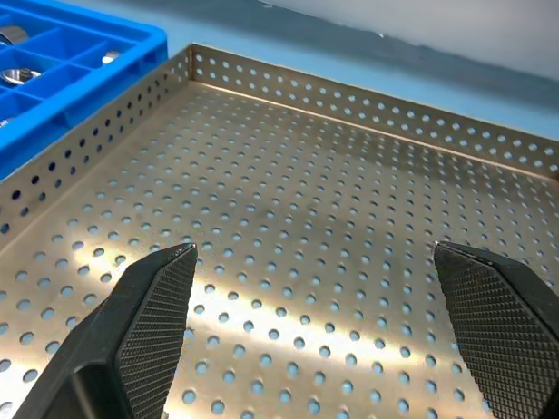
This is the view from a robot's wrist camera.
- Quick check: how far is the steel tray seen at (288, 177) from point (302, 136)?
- 6.5 cm
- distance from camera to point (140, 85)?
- 32.4 cm
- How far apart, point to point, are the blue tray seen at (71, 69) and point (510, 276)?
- 36.1 cm
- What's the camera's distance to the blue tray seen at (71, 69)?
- 31.4 cm
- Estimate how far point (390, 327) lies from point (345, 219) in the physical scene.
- 9.7 cm
